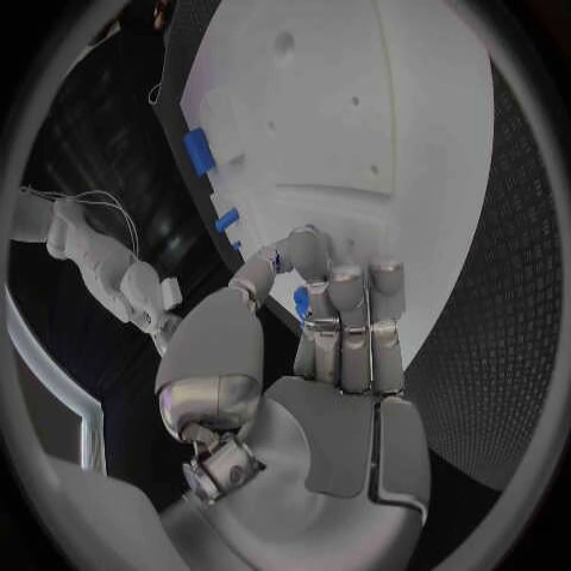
Query: The spot at pixel (372, 151) is less than 14 centimetres from camera, true? (Y/N)
Result: Y
Query: Depth to the spot at pixel (339, 176), please.
Result: 9.1 centimetres
Query: Estimate the camera's range to the spot at pixel (198, 138).
Result: 18.4 centimetres
Query: Please report the distance between the lens and the spot at pixel (288, 120).
Result: 9.1 centimetres
Query: how far away is the spot at pixel (420, 340) from the spot at pixel (378, 159)
Result: 12.4 centimetres
Query: Could you estimate how far the spot at pixel (407, 207) is from the camera?
Result: 7.5 centimetres
Query: Could you check if the spot at pixel (378, 159) is closer to the camera than 20 centimetres? (Y/N)
Result: Y
